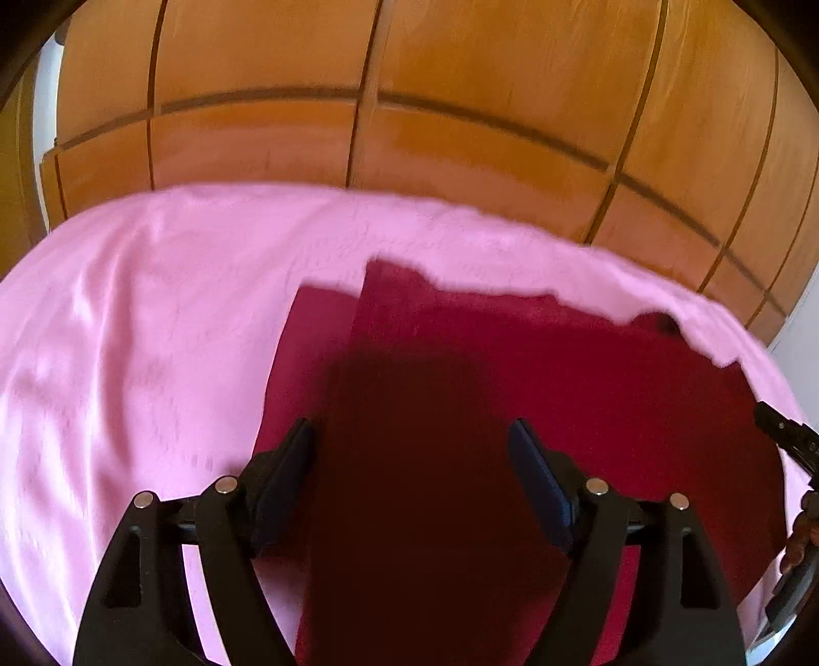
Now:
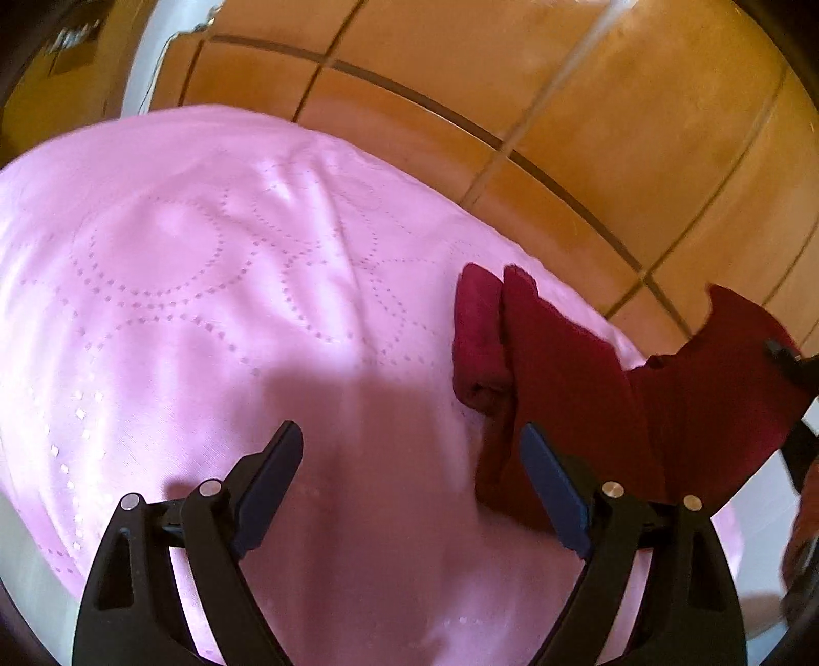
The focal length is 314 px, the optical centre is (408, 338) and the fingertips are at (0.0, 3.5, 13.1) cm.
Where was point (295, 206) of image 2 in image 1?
[92, 327]
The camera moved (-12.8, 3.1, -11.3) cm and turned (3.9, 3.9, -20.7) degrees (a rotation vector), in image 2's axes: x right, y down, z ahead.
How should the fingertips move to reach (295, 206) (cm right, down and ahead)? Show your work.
In image 1: (92, 327)
Lens distortion: too large to triangulate
Depth by eye ~ 23.8 cm
Right of the camera ~ -9.6 cm
Down from the camera ~ -11.3 cm
From the fingertips = (right, down, depth) - fingertips = (-9.6, -11.3, 23.8) - (0.0, 3.5, 13.1) = (-9.6, -14.8, 10.7) cm
Would closing now pinch that exact spot? no
